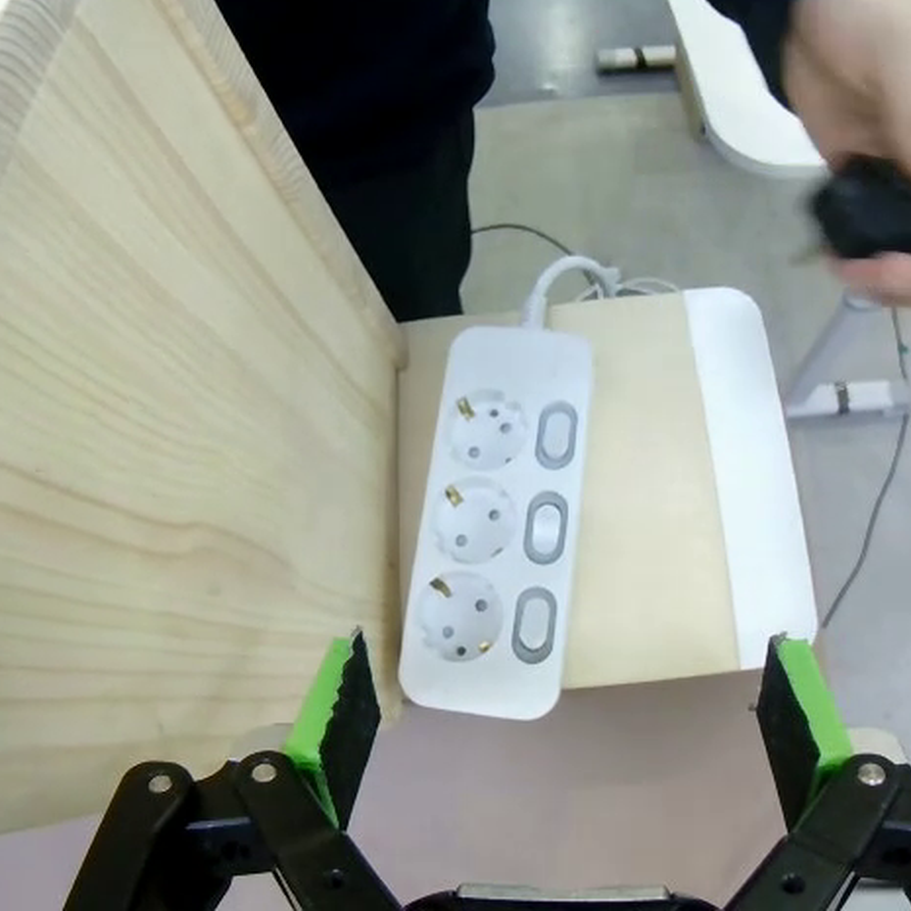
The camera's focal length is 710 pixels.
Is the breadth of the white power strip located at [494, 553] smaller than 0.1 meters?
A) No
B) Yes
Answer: B
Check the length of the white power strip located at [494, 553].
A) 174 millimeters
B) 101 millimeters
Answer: A
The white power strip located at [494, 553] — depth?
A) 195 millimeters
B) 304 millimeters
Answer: B
